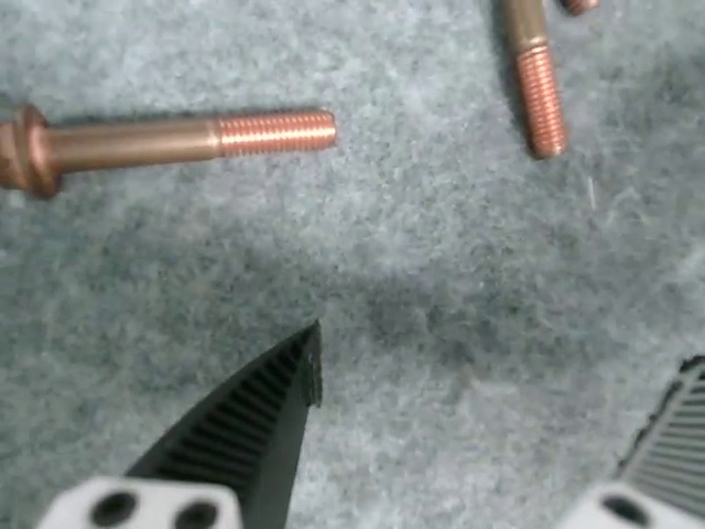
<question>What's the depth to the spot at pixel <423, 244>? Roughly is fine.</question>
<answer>It's 5 inches away.</answer>
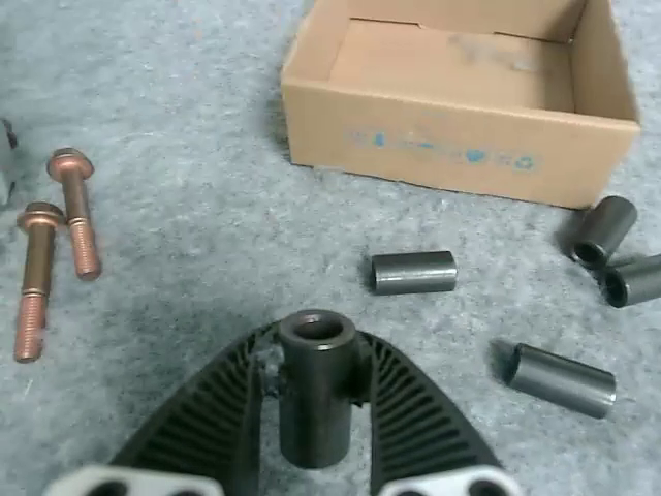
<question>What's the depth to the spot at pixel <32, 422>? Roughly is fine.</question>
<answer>It's 7 inches away.</answer>
